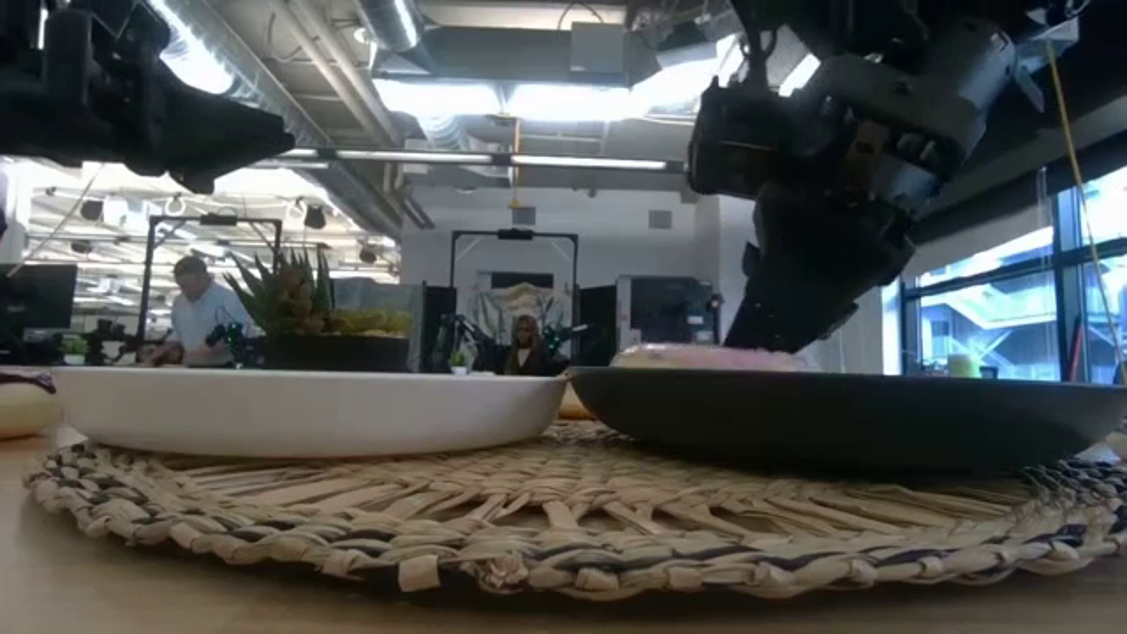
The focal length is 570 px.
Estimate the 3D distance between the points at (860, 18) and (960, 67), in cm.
4.9
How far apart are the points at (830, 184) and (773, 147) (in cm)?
4.6
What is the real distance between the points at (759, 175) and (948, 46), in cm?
9.5
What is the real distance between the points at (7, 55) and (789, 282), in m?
0.496
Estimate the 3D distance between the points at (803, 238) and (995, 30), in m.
0.137
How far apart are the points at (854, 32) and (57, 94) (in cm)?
39.5
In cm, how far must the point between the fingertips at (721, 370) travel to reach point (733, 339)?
1.7
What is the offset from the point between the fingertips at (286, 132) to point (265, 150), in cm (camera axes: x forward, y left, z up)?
1.1, 2.0, -0.9
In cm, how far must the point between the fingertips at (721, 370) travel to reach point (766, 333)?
2.6
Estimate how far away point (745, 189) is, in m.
0.301
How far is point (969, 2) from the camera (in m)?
0.285
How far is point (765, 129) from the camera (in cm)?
26.4
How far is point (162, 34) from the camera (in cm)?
40.6
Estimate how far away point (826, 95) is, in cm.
18.8
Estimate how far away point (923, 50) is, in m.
0.262
